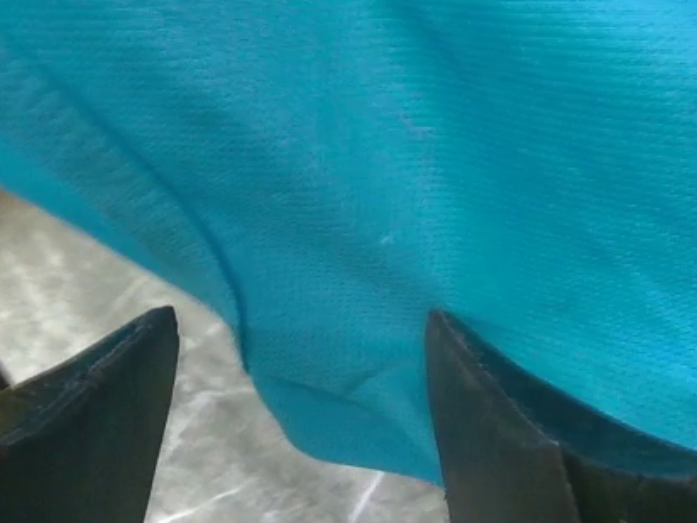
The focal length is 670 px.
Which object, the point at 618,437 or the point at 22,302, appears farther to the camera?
the point at 22,302

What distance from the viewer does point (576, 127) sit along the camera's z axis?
11.2 cm

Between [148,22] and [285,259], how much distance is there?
0.181 feet

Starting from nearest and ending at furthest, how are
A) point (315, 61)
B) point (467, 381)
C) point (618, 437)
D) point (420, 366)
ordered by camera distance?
point (618, 437)
point (467, 381)
point (315, 61)
point (420, 366)

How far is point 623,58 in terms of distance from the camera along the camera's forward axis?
4.09 inches

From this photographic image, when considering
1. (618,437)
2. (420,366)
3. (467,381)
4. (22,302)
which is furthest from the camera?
(22,302)

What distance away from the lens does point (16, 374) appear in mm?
281

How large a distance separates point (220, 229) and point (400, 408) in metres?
0.057

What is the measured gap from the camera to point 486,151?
12.4cm

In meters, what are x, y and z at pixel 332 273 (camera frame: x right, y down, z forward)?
(-0.004, 0.002, 0.143)

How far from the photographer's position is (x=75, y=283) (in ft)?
0.893

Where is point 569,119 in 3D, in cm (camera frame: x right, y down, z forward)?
(3.7, -2.4, 11.2)

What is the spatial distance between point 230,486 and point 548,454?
0.181m

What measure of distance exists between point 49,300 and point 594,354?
228 millimetres

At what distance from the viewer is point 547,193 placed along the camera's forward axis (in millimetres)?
122

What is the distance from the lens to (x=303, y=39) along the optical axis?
124 mm

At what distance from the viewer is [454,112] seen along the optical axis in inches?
4.86

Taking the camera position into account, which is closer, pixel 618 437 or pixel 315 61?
pixel 618 437

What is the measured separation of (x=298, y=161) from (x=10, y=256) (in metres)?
0.214

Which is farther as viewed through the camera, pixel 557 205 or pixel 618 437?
pixel 557 205

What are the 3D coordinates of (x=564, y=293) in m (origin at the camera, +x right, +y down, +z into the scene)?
(0.041, 0.006, 0.128)

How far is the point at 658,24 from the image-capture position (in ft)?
0.336

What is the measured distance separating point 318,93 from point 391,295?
45 millimetres
